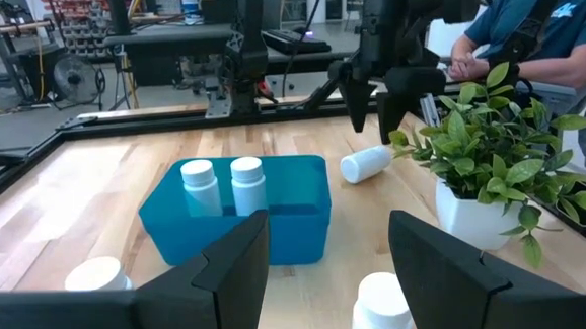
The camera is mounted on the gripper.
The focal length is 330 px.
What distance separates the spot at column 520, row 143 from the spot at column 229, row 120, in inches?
20.8 in.
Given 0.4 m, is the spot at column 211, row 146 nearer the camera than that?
No.
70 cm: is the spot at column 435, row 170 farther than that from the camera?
No.
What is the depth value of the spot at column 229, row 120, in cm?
69.3 cm.
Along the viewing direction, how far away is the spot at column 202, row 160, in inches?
15.4 in.
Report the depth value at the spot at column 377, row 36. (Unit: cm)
39.7 cm.
